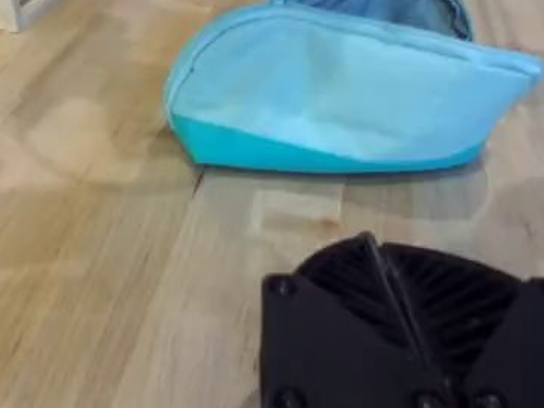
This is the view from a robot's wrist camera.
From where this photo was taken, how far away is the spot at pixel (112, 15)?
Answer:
20.6 inches
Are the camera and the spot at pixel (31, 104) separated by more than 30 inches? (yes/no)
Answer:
No
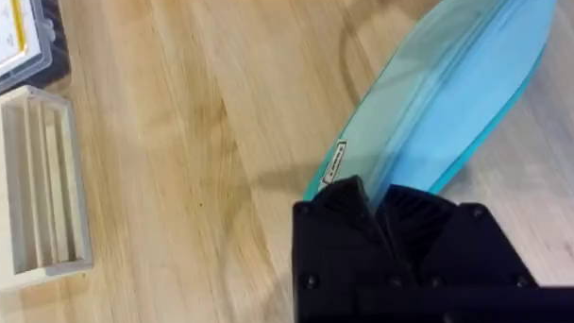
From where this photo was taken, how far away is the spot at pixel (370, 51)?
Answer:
12.2 inches
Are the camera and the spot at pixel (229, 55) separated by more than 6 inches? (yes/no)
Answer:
Yes
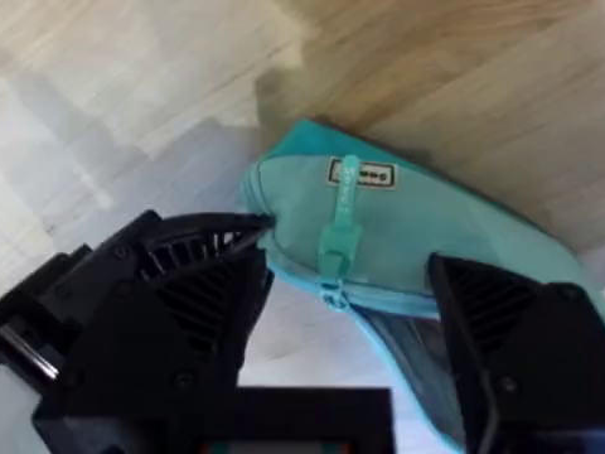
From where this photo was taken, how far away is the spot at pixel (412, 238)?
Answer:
8.2 inches
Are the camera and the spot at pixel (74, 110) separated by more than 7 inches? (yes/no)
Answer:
Yes
